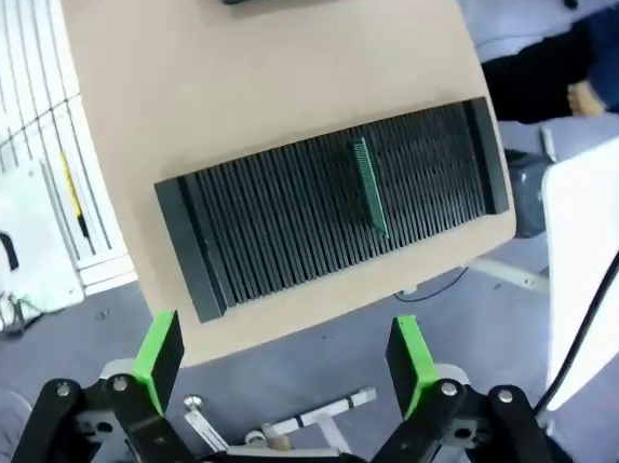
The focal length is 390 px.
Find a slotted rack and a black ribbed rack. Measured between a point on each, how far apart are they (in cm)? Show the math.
Slotted rack: at (32, 120), depth ≈ 54.4 cm
Black ribbed rack: at (265, 222), depth ≈ 48.0 cm
Offset across the image ≈ 43.0 cm
Depth offset = 54.4 − 48.0 = 6.4 cm
Straight-line distance = √(offset across the image² + depth offset²) = √(43.0² + 6.4²) = 43.5 cm
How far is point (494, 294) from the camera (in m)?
1.694
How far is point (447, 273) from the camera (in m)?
1.619
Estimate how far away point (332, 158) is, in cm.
49.0
